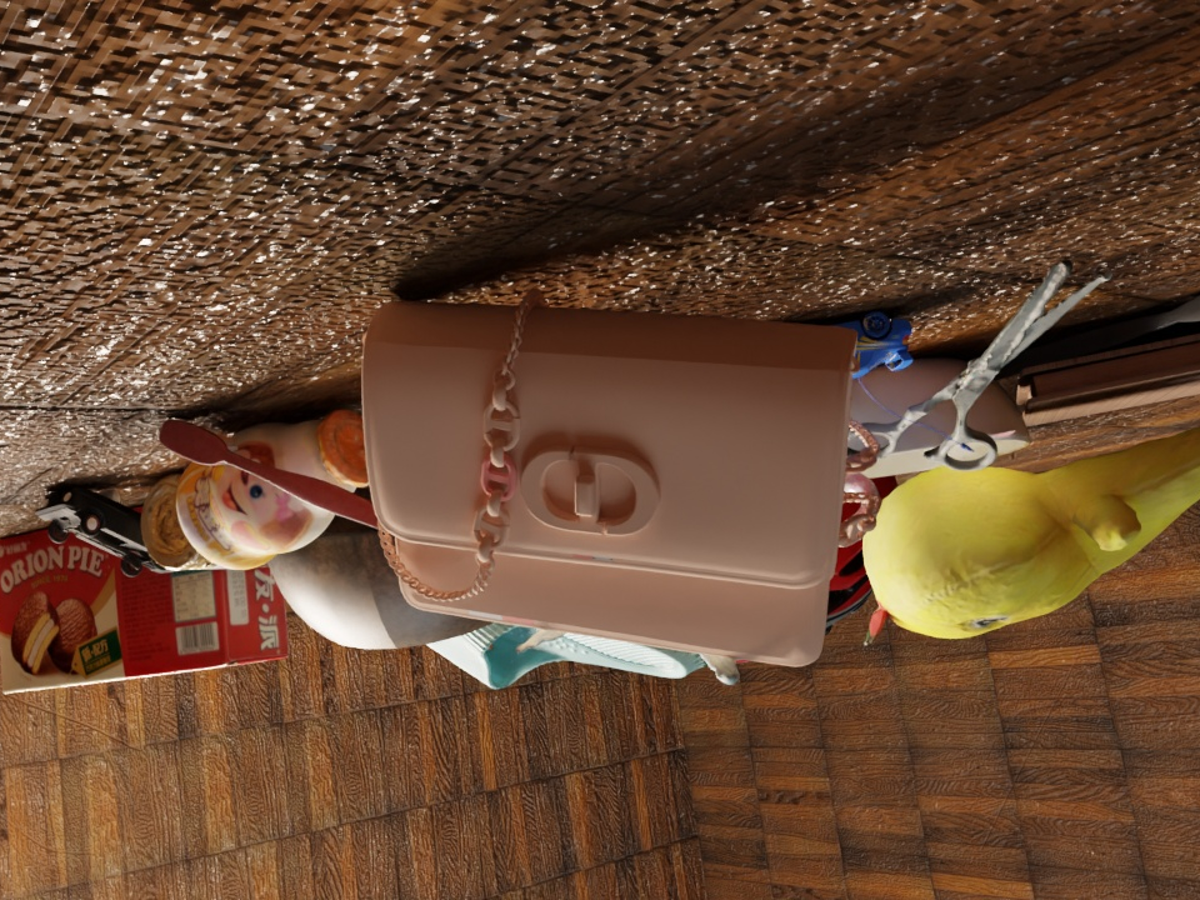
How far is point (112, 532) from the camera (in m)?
0.668
